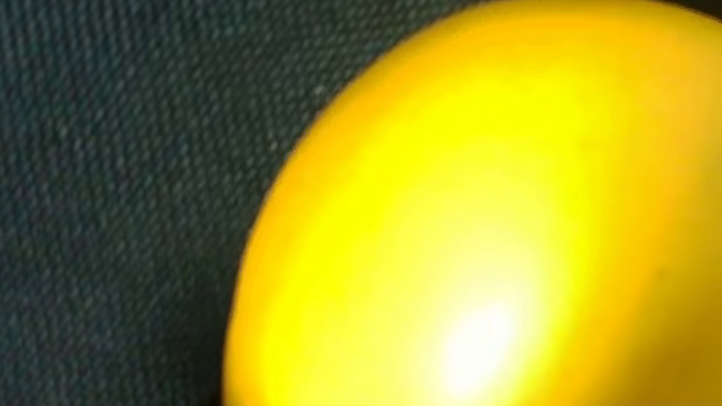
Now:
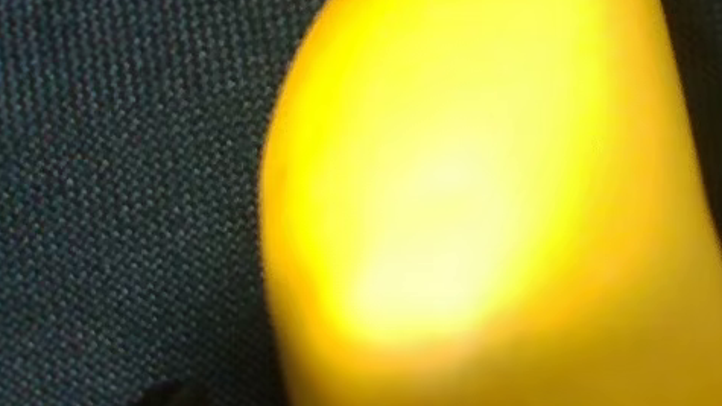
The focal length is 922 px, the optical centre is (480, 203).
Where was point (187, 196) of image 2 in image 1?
[186, 150]
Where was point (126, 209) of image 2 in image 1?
[122, 160]
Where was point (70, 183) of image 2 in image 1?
[65, 132]
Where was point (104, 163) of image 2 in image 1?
[99, 112]
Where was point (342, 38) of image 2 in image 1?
moved
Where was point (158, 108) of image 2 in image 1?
[154, 57]
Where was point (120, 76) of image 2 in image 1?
[114, 23]
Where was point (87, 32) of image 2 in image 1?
out of view
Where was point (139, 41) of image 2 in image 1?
out of view
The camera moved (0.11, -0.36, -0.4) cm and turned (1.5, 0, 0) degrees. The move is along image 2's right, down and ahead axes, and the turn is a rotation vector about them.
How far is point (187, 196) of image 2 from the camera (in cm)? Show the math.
In image 1: (186, 150)
Lens distortion: small
Without the rotation = (186, 150) rotated by (-1.5, 0, 0) degrees = (186, 174)
Parallax in y = 174 − 196 = -22 px
Pixels from centre = 174 − 203 = -29 px
Depth = (focal length × move down − pixels from centre × move ahead) ÷ parallax = (922 × (-0.36) − (-29) × (-0.4)) ÷ (-22) = (-331.92 − 11.6) ÷ (-22) = -343.52 ÷ (-22) = 15.6 cm
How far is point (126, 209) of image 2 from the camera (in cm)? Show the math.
In image 1: (122, 160)
Lens distortion: small
Without the rotation = (122, 160) rotated by (-1.5, 0, 0) degrees = (122, 184)
Parallax in y = 184 − 209 = -25 px
Pixels from centre = 184 − 203 = -19 px
Depth = (focal length × move down − pixels from centre × move ahead) ÷ parallax = (922 × (-0.36) − (-19) × (-0.4)) ÷ (-25) = (-331.92 − 7.6) ÷ (-25) = -339.52 ÷ (-25) = 13.6 cm
